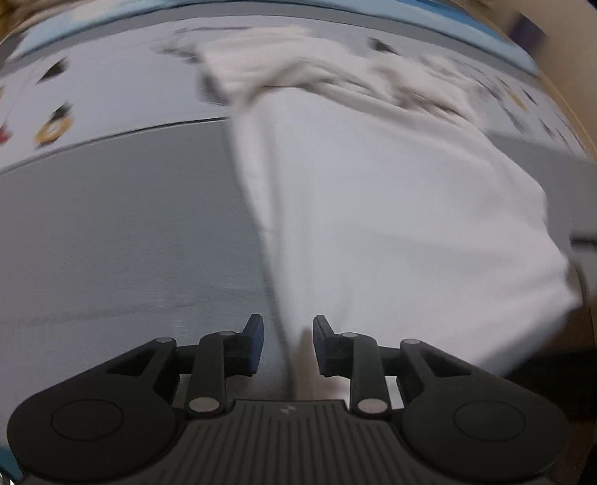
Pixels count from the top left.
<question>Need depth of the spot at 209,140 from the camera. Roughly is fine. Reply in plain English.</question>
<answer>Looking through the camera, the spot at 209,140 is about 11 inches away.</answer>
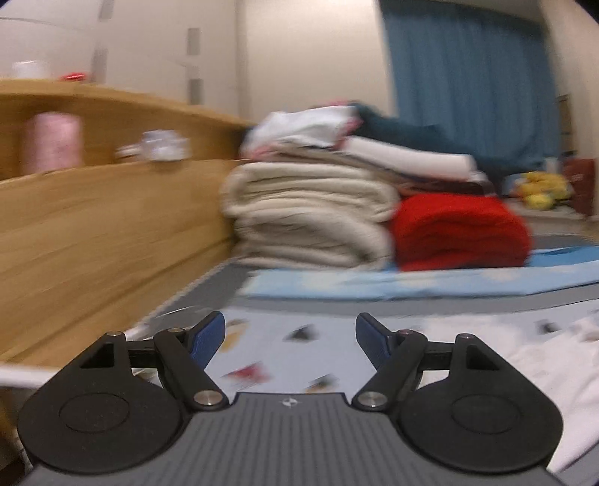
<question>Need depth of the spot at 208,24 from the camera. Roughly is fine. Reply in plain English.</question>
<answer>Looking through the camera, the spot at 208,24 is about 38 inches away.</answer>
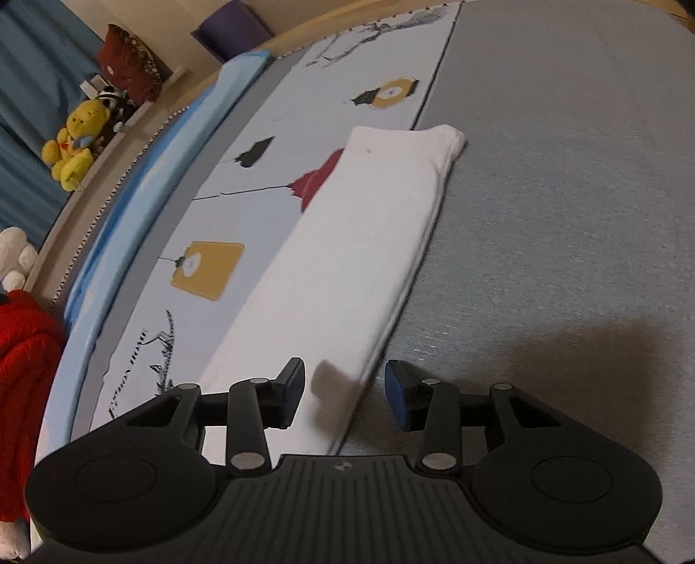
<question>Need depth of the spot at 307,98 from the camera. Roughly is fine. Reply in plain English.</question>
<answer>Looking through the camera, the spot at 307,98 is about 14 inches away.</answer>
